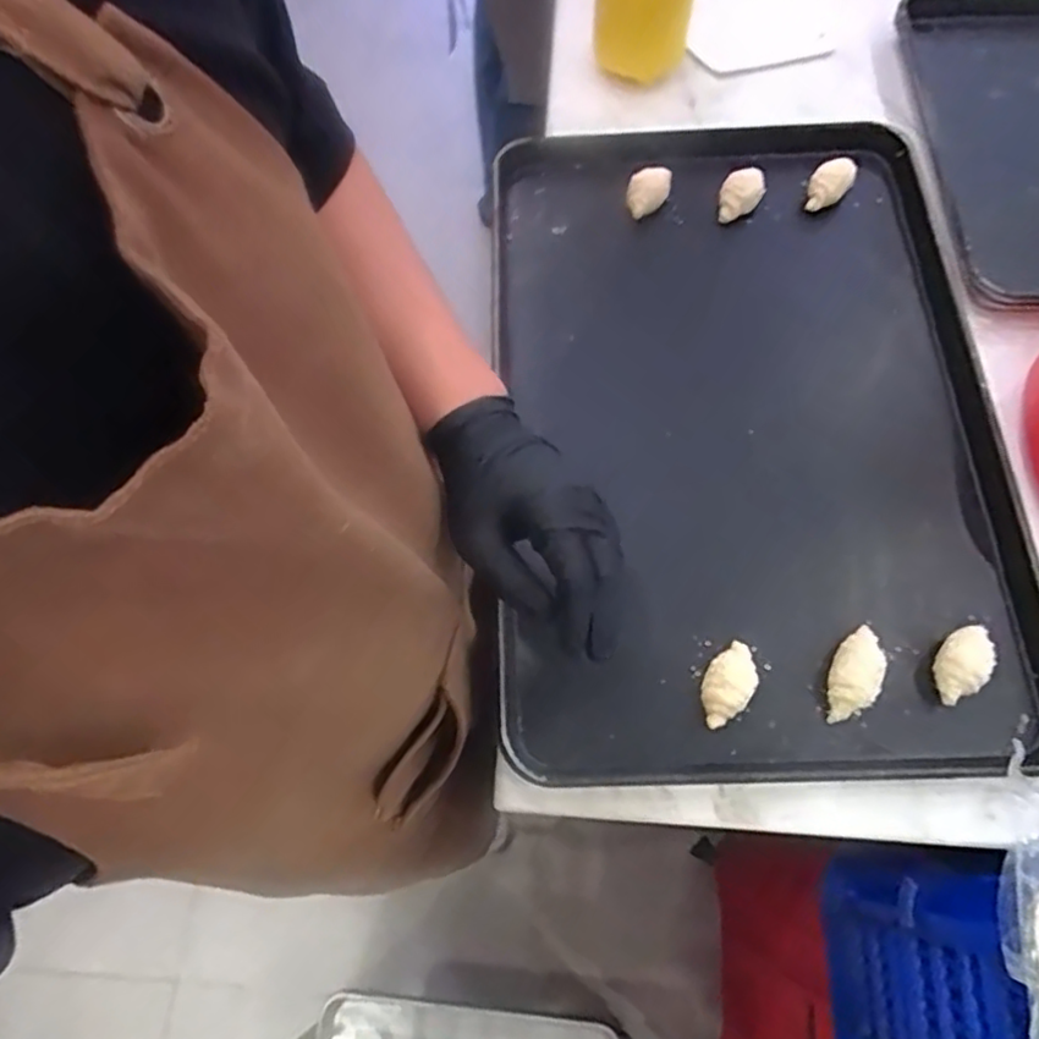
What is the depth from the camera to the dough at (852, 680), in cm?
54.4
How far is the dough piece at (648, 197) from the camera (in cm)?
73.6
